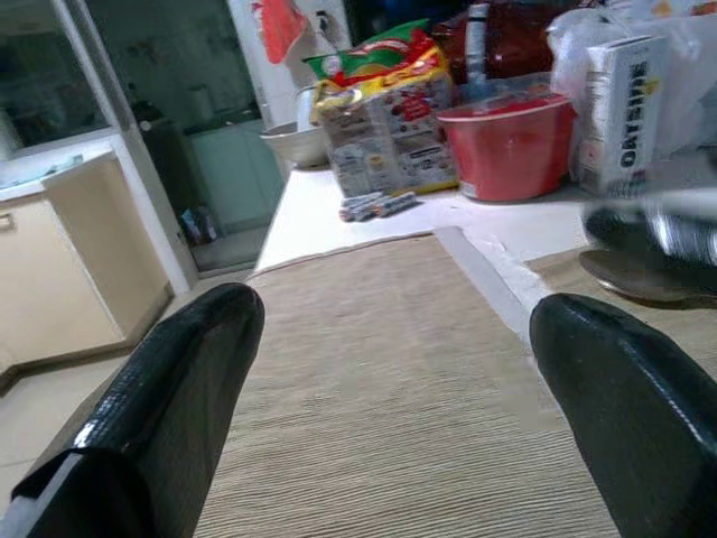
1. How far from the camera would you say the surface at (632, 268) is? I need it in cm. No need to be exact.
25 centimeters
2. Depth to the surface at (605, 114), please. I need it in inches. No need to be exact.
14 inches
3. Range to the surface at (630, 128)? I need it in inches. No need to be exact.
14 inches
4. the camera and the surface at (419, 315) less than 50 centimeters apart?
Yes
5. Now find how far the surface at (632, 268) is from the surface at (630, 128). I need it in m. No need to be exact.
0.17 meters
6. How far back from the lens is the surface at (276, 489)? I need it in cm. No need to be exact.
19 centimeters
